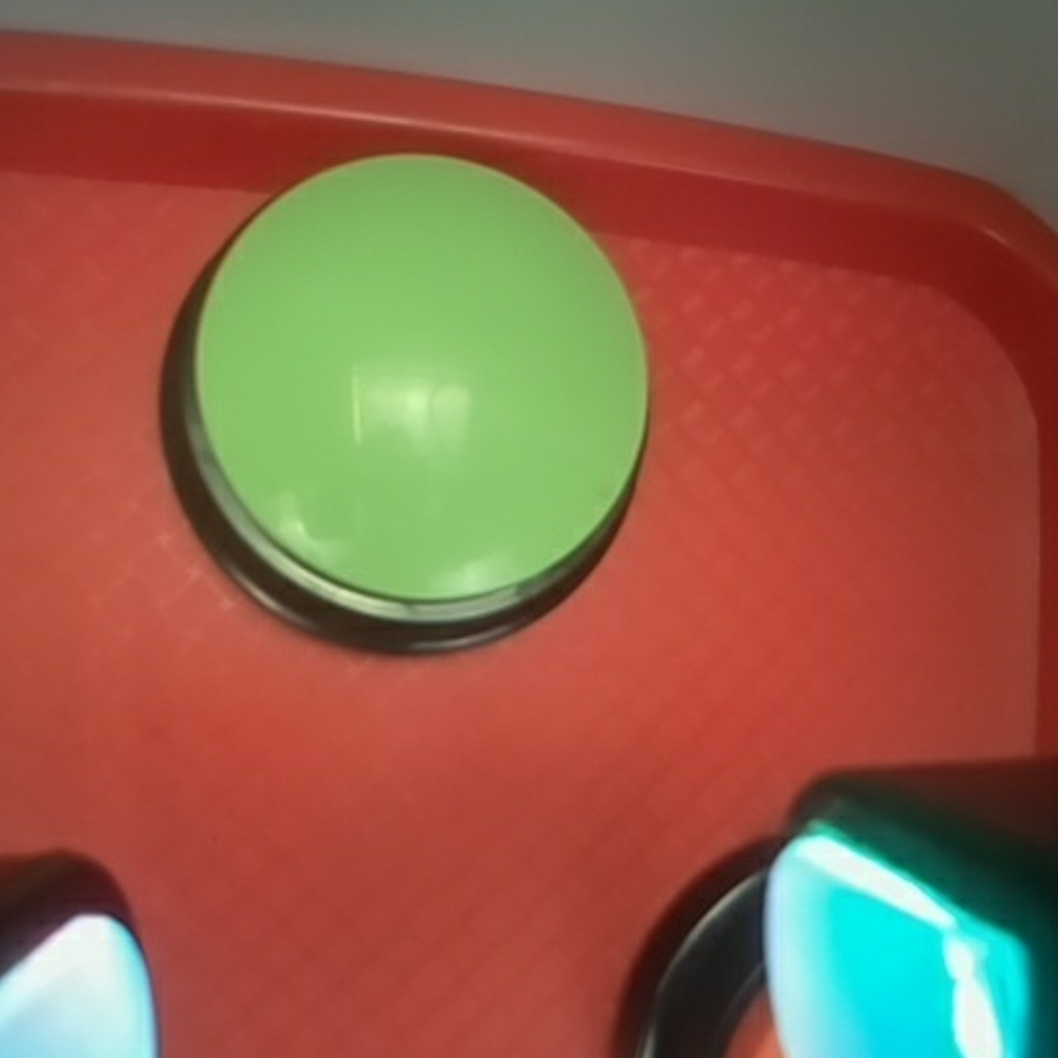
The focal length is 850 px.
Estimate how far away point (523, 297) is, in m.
0.130
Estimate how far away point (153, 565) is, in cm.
15.0
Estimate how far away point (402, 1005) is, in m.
0.158
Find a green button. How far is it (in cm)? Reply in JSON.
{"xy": [418, 408], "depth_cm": 12.6}
